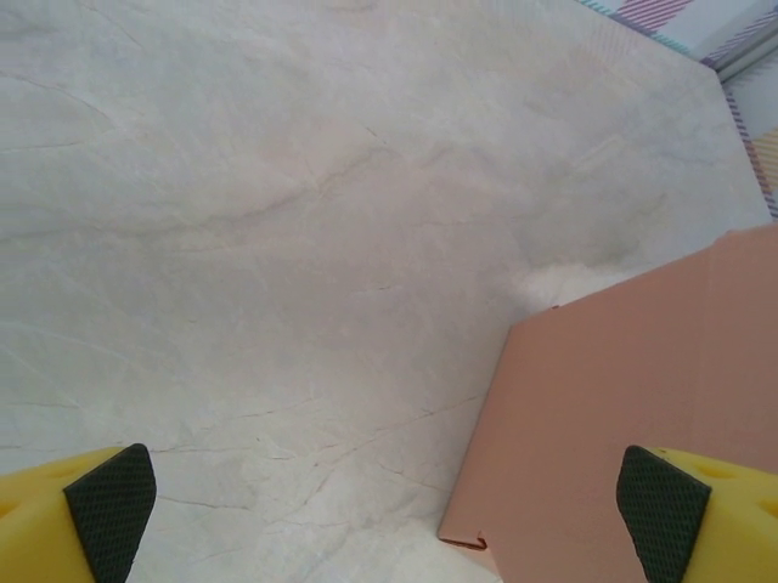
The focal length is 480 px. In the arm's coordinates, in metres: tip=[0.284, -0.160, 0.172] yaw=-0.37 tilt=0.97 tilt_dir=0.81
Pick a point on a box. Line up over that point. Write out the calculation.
Box: pixel (663, 358)
Spot straight below the gripper: (219, 489)
Gap right in the image ≈ 0.151 m
Gap up in the image ≈ 0.049 m
Image right, in the arm's axes = (cos(yaw), sin(yaw)) = (cos(-0.37), sin(-0.37)) = (0.932, -0.362)
Image up, in the arm's axes = (-sin(yaw), cos(yaw)) = (0.362, 0.932)
Move = gap right × image right + gap up × image up = 0.151 × (0.932, -0.362) + 0.049 × (0.362, 0.932) = (0.158, -0.009) m
New position = tip + move = (0.284, -0.160) + (0.158, -0.009) = (0.442, -0.169) m
Length of the move = √(0.158² + (-0.009)²) = 0.158 m
Lined up to begin with (within 0.02 m)? 0.158 ≥ 0.02, so no
